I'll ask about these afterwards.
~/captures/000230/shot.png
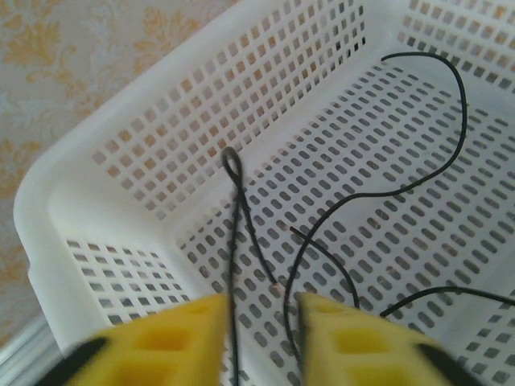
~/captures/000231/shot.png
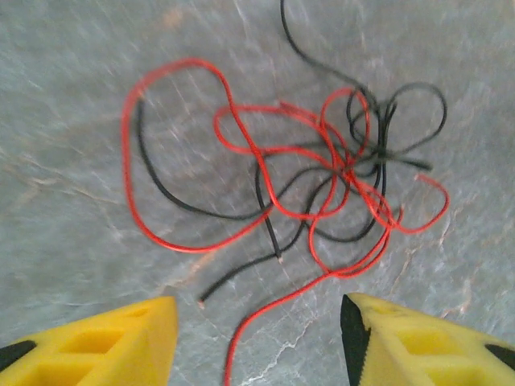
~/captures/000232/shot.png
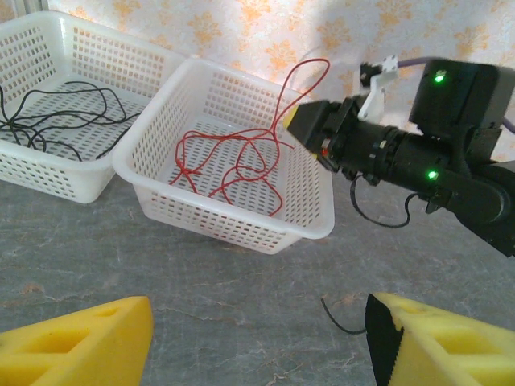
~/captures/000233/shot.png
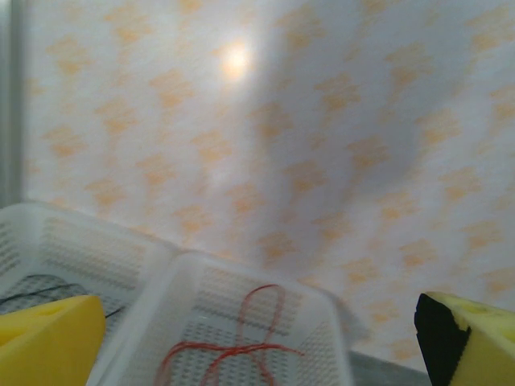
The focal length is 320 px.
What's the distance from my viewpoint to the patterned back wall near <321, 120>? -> About 43.2 centimeters.
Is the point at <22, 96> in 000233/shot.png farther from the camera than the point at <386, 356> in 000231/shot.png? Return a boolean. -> True
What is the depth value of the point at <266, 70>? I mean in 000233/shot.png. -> About 41.4 centimeters.
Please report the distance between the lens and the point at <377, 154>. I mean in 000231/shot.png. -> About 29.0 centimeters.
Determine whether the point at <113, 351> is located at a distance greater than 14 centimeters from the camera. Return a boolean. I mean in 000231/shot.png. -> False
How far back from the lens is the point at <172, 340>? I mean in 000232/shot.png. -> About 33.2 centimeters.
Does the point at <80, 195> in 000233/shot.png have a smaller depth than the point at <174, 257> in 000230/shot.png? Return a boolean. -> False
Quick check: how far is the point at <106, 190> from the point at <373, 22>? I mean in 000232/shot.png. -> About 49.2 centimeters.
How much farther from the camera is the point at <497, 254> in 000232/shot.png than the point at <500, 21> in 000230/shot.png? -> 37.9 centimeters.
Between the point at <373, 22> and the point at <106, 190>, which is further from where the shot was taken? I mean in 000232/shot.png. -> The point at <373, 22>.
